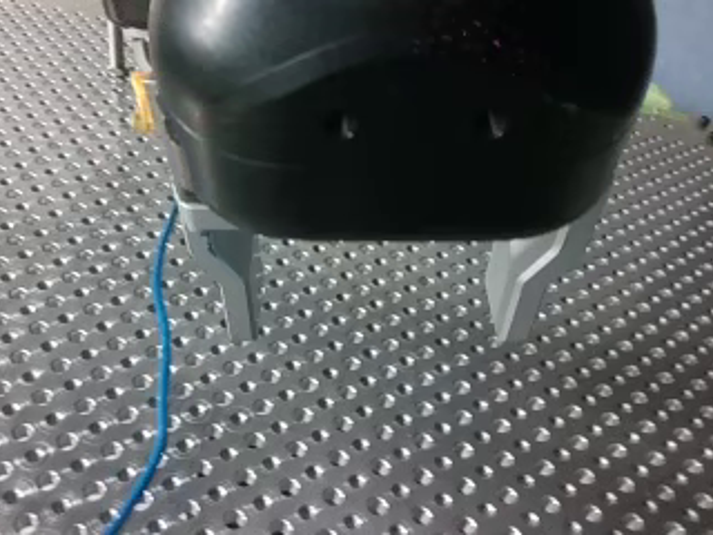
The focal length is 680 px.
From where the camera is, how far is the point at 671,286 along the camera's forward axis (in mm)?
478

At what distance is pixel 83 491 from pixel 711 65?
812mm

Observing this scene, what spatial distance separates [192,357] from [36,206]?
0.153 metres

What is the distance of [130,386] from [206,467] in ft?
0.189

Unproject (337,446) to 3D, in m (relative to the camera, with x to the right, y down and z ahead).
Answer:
(-0.009, 0.086, 0.322)

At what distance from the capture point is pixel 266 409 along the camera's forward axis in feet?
1.092

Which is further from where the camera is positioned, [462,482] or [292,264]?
[292,264]

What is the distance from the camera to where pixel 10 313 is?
0.344 meters

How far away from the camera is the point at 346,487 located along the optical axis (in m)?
0.306

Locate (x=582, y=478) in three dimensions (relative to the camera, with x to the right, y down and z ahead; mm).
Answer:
(113, 105, 343)

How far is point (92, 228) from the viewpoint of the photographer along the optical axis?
0.405 m

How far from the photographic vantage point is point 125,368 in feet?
1.089

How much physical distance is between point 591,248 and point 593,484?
205mm

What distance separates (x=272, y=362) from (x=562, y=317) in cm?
18.8

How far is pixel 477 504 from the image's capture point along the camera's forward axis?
0.314m

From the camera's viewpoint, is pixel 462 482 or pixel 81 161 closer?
pixel 462 482

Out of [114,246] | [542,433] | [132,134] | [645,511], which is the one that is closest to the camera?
[645,511]

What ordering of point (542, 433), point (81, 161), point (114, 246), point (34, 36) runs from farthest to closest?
point (34, 36), point (81, 161), point (114, 246), point (542, 433)

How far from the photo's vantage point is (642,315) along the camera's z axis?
0.445 m

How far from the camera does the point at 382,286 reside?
417 mm

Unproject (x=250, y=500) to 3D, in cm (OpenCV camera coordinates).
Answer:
(-4.6, 10.2, 29.2)

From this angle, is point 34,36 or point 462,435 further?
point 34,36

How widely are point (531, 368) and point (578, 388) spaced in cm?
2.7
